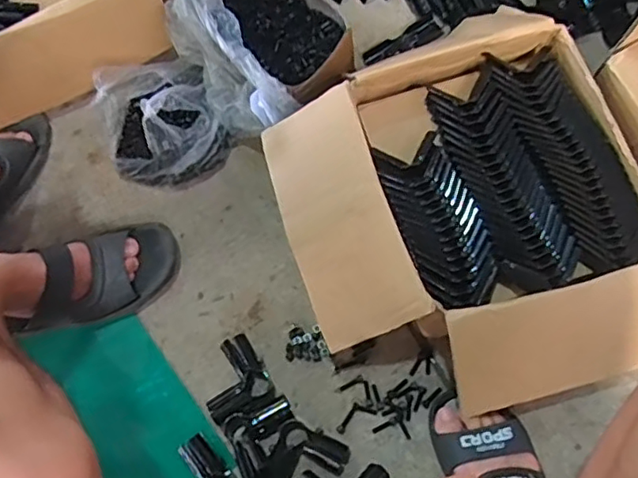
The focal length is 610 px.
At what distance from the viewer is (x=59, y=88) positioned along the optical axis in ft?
2.812

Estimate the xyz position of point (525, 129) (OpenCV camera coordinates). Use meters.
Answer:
(0.248, -0.131, 0.727)

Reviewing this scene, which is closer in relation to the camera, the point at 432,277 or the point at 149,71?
the point at 432,277

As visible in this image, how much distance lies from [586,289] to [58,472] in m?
0.512

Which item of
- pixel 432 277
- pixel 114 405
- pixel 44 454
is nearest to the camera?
pixel 44 454

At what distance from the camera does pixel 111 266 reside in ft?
2.504

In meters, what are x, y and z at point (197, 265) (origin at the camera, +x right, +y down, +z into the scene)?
(-0.161, 0.036, 0.810)

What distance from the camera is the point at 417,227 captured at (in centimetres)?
69.1

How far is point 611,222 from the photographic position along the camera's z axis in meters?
0.682

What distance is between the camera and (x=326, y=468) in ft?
2.350

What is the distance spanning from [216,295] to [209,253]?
5.8 centimetres

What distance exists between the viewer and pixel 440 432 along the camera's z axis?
2.294 ft

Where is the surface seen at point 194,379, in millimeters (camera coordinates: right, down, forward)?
(-155, 175, 760)

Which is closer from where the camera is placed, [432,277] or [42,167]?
[432,277]

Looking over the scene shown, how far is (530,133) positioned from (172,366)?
525 mm

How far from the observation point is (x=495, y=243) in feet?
2.272

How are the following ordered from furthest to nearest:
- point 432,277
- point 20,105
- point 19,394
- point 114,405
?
point 20,105
point 114,405
point 432,277
point 19,394

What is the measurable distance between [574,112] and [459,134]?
146mm

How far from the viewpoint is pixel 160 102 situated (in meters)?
0.762

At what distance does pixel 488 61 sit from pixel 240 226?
0.391m

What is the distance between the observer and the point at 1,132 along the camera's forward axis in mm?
863

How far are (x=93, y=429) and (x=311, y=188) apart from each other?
39.2 centimetres

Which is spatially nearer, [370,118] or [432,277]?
[432,277]
